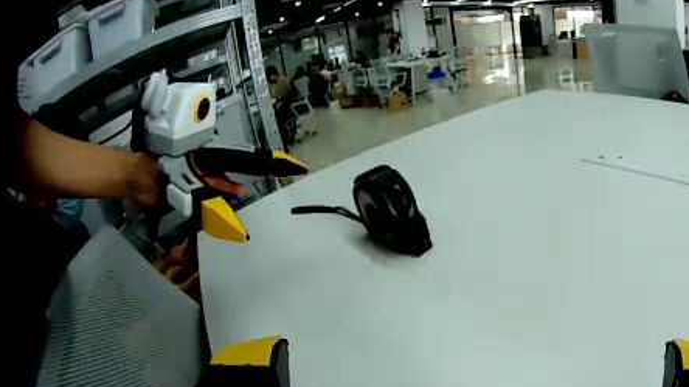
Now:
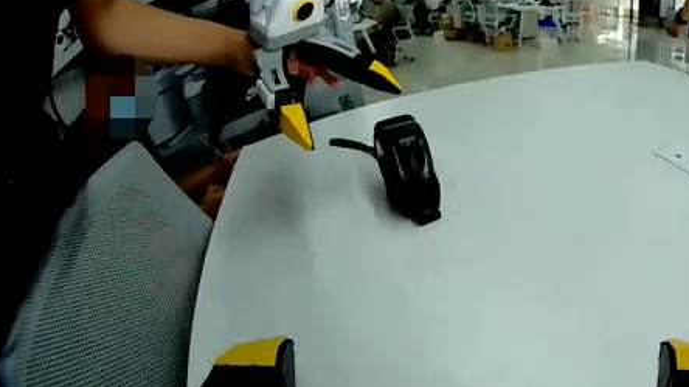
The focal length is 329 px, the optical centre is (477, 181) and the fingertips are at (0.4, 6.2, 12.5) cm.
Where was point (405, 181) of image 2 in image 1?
[398, 221]
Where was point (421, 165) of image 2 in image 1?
[409, 205]
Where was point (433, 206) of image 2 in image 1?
[427, 237]
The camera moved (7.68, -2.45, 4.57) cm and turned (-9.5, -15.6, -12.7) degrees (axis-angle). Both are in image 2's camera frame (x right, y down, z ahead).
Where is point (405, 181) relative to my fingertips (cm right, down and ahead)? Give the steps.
In image 1: (398, 221)
Lens distortion: small
With the camera's turn undone = (398, 221) rotated by (9.5, 15.6, 12.7) degrees = (488, 158)
Disparity in x = 488 - 405 = 83 px
Pixels from centre = 488 - 477 = 11 px
Depth = (focal length × move right - pixels from centre × move ahead) / disparity = (329 × 7.68 - 11 × 4.57) / 83 = (2526.72 - 50.27) / 83 = 2476.45 / 83 = 29.8 cm
Right of the camera ≈ -6.7 cm
Down from the camera ≈ -0.1 cm
From the fingertips = (right, down, depth) - fingertips = (-6.7, -0.1, 29.8) - (0.4, 6.2, 12.5) = (-7.1, -6.3, 17.3) cm
Would closing now pinch that exact spot? no
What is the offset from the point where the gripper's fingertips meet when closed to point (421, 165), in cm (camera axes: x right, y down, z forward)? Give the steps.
In image 1: (409, 205)
Lens distortion: small
With the camera's turn undone = (409, 205) rotated by (9.5, 15.6, 12.7) degrees = (501, 145)
Disparity in x = 501 - 421 = 80 px
Pixels from centre = 501 - 477 = 24 px
Depth = (focal length × move right - pixels from centre × move ahead) / disparity = (329 × 7.68 - 24 × 4.57) / 80 = (2526.72 - 109.68) / 80 = 2417.04 / 80 = 30.2 cm
Right of the camera ≈ -5.3 cm
Down from the camera ≈ -1.5 cm
From the fingertips = (right, down, depth) - fingertips = (-5.3, -1.5, 30.2) - (0.4, 6.2, 12.5) = (-5.7, -7.7, 17.7) cm
Would closing now pinch that exact spot? no
